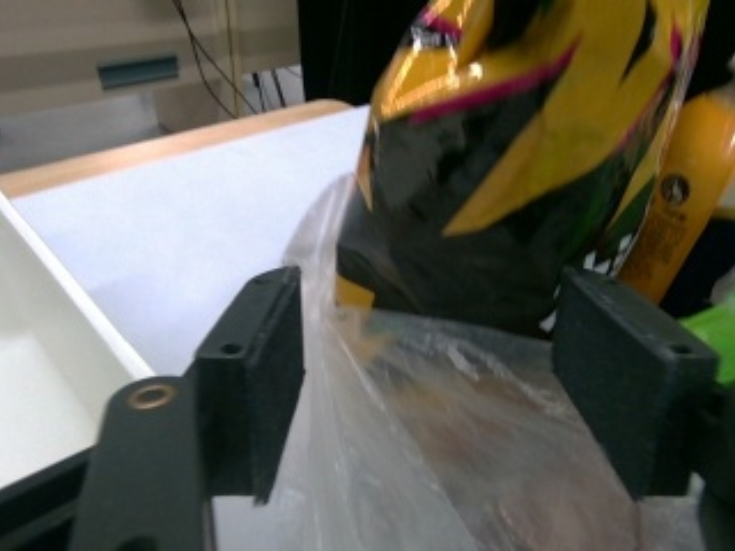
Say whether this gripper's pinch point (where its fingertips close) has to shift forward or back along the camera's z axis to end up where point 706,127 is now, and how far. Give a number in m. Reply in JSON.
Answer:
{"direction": "forward", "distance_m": 0.039}

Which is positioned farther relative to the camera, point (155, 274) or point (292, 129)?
point (292, 129)

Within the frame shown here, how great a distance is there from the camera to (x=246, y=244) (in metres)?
0.316

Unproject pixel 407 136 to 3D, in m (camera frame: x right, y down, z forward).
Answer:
(0.007, -0.026, 0.092)

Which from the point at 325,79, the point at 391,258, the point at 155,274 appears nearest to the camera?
the point at 391,258

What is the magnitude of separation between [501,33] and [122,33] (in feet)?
4.787

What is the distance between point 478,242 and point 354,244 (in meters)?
0.036

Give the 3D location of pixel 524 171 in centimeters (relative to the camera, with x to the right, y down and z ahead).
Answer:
(2.9, -1.9, 9.0)

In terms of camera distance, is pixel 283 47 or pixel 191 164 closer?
pixel 191 164

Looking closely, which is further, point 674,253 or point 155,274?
point 155,274

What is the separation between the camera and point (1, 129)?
1.822m

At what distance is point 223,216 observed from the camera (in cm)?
34.2

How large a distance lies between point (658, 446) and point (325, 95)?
1496 mm

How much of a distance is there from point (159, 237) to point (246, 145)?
15.3 cm

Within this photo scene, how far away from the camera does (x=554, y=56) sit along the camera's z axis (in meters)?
0.080

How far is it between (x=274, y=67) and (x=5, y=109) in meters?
0.737

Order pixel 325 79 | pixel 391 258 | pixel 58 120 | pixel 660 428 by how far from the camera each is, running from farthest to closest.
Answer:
pixel 58 120 → pixel 325 79 → pixel 391 258 → pixel 660 428

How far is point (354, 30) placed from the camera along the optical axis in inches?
51.57

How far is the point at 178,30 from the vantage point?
4.399ft

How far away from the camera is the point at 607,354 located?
0.083m

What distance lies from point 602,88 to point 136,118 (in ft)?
7.300

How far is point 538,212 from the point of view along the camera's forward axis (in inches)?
3.73

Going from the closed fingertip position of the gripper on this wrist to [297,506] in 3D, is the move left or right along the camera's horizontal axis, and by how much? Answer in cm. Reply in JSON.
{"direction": "left", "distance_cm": 3.7}

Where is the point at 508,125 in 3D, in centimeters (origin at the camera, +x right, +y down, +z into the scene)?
(2.5, -2.6, 8.6)

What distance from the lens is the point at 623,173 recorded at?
94 millimetres

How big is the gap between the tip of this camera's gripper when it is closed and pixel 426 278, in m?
0.008

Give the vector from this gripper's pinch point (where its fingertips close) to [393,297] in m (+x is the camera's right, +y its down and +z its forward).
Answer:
(-0.005, -0.002, 0.015)
